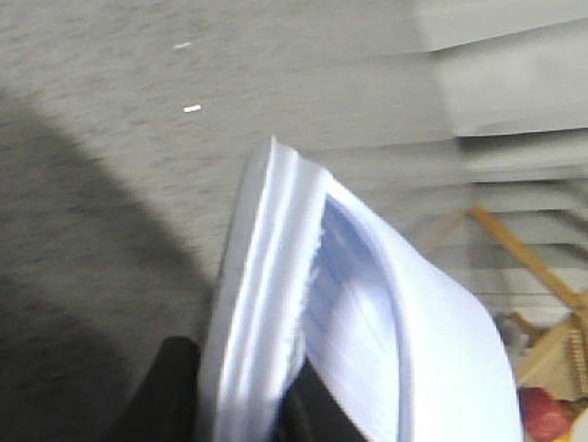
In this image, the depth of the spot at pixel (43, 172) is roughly 22 centimetres.
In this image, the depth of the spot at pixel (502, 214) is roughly 115 centimetres.
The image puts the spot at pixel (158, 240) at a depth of 28 centimetres.
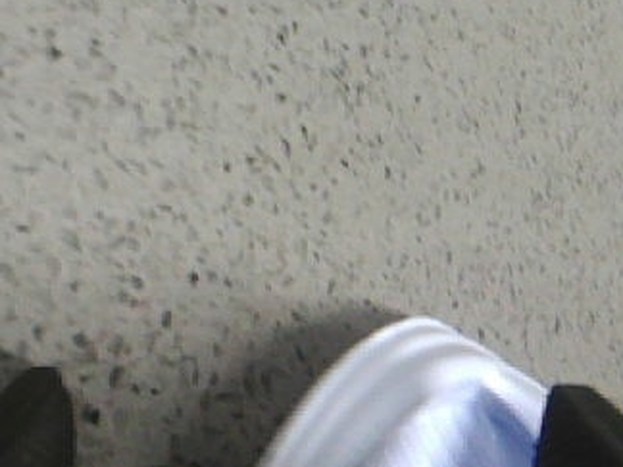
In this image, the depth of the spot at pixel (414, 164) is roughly 20 centimetres.
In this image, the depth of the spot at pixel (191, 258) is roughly 15 centimetres.
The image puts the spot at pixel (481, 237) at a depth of 21 centimetres.
